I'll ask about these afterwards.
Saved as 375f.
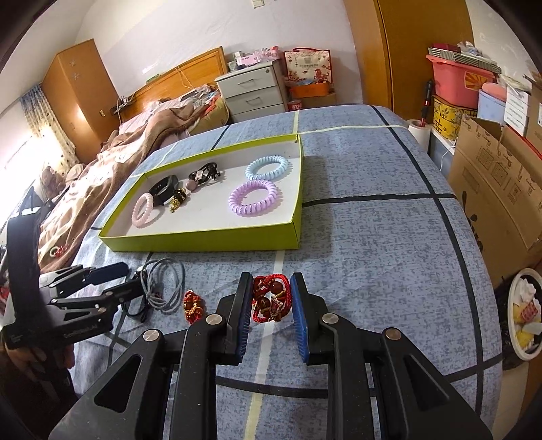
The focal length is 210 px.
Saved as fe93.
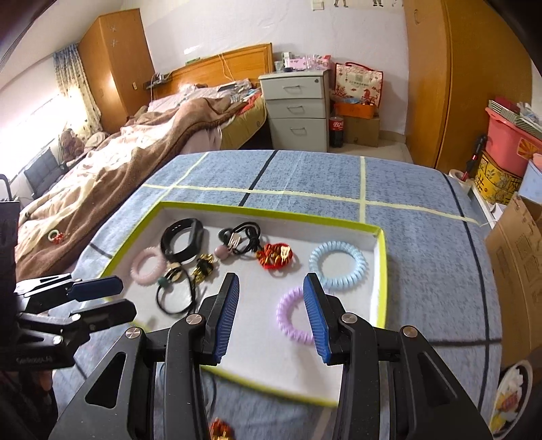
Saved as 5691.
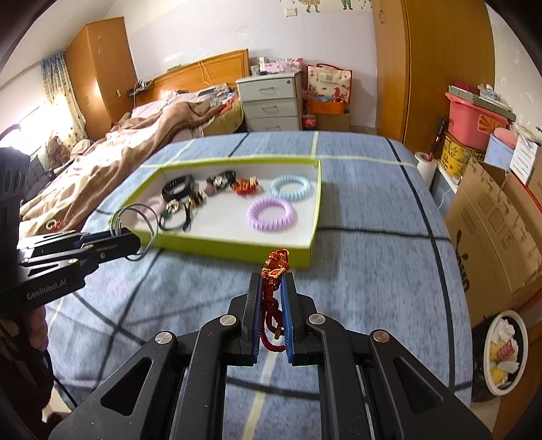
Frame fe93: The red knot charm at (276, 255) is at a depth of 0.190 m.
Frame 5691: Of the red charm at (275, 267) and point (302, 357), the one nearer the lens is point (302, 357).
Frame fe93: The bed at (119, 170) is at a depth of 0.650 m.
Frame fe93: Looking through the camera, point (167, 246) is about 0.226 m away.
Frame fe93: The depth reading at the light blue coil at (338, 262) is 0.188 m.
